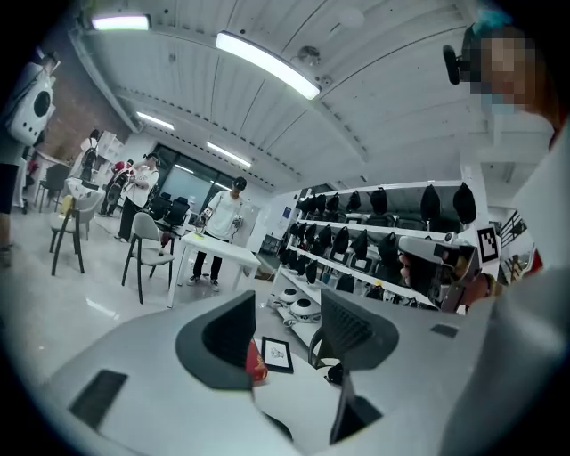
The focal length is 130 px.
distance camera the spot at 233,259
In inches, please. 49.5 inches
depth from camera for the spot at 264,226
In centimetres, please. 485.2 centimetres
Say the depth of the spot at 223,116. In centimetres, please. 206.9 centimetres
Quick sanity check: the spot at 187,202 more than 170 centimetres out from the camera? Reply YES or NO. YES
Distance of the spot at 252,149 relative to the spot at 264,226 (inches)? 106.2 inches
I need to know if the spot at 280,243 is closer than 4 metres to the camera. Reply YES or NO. NO
